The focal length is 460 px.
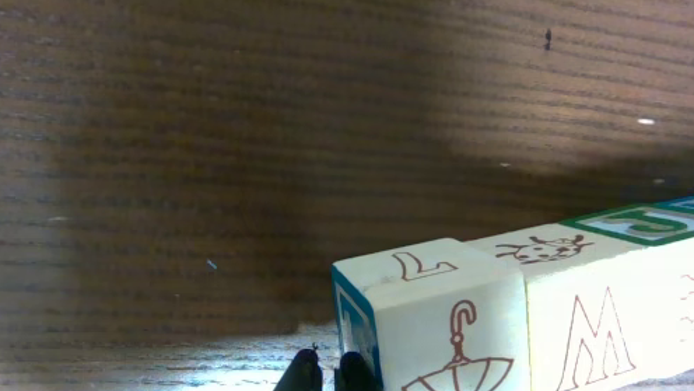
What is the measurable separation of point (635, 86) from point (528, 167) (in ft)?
0.126

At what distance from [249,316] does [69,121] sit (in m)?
0.055

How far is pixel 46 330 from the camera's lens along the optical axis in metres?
0.090

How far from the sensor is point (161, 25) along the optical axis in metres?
0.090

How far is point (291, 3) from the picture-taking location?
96 millimetres

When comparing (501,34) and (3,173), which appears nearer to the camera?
(3,173)

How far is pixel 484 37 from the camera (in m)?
0.110

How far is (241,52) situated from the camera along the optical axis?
95 mm

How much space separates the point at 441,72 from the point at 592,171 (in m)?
0.052

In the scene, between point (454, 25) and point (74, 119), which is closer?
point (74, 119)

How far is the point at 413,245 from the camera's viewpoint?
10.6cm

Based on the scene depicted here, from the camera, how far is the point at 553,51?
11.5 centimetres

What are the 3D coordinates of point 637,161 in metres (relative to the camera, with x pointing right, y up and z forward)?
(0.080, 0.009, 0.128)

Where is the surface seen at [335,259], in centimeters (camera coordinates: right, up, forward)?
(-0.3, -1.5, 10.6)

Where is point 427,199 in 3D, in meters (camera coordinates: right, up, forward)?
(0.019, -0.001, 0.111)

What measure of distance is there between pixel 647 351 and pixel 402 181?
0.063m

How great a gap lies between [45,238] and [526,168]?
0.111 metres

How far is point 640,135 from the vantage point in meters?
0.127

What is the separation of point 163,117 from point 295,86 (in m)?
0.028

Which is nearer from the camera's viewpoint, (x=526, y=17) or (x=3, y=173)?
(x=3, y=173)

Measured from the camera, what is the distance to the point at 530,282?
8.7cm
